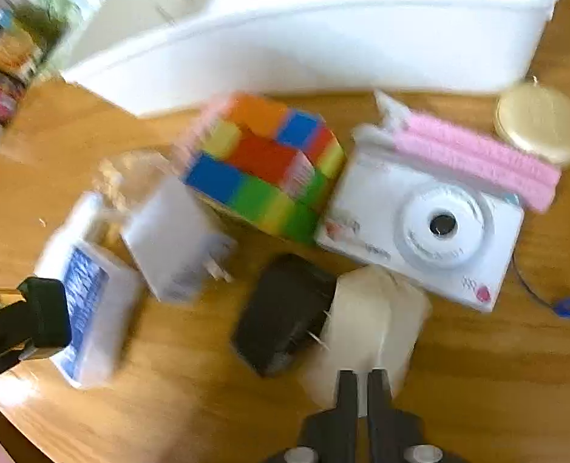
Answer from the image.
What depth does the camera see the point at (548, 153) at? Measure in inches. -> approximately 5.9 in
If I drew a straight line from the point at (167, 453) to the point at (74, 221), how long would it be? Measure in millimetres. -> approximately 187 mm
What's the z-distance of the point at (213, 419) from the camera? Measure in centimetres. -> approximately 19.7 cm
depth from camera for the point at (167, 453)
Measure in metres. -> approximately 0.203 m
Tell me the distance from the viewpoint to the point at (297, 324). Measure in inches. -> approximately 6.5 in
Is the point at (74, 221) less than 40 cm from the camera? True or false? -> true
